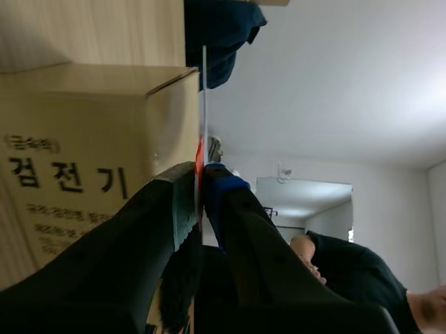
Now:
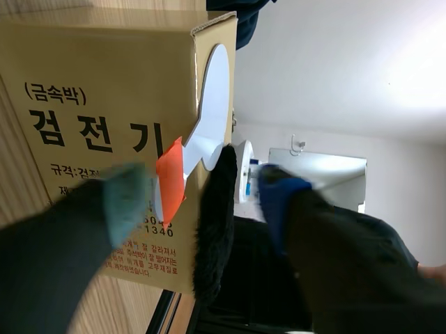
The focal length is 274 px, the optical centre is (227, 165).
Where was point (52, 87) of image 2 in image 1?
[30, 138]
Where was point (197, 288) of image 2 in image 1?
[165, 318]
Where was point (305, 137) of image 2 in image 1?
[291, 165]
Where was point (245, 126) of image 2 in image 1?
[232, 156]
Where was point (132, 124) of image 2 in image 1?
[99, 169]
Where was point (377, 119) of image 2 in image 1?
[358, 146]
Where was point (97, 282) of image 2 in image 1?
hidden
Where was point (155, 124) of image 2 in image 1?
[119, 169]
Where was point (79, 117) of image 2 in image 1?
[53, 163]
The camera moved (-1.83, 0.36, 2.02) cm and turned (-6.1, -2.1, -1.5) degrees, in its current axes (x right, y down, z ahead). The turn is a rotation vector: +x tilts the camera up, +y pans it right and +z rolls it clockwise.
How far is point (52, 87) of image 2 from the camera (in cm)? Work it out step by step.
In image 1: (30, 138)
Lens distortion: small
Without the rotation = (30, 138) rotated by (6.1, 2.1, 1.5) degrees = (43, 104)
Disparity in y = 104 - 87 = 17 px
Pixels from centre = 104 - 165 = -61 px
Depth = (focal length · move down - pixels from centre · move ahead) / disparity = (274 · 0.36 - (-61) · 2.02) / 17 = (98.64 - (-123.22)) / 17 = 221.86 / 17 = 13.1 cm
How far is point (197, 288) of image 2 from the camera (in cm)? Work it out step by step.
In image 1: (165, 318)
Lens distortion: small
Without the rotation = (165, 318) rotated by (6.1, 2.1, 1.5) degrees = (175, 279)
Disparity in x = 175 - 197 = -22 px
Pixels from centre = 175 - 227 = -52 px
Depth = (focal length · move right - pixels from centre · move ahead) / disparity = (274 · (-1.83) - (-52) · 2.02) / (-22) = (-501.42 - (-105.04)) / (-22) = -396.38 / (-22) = 18.0 cm
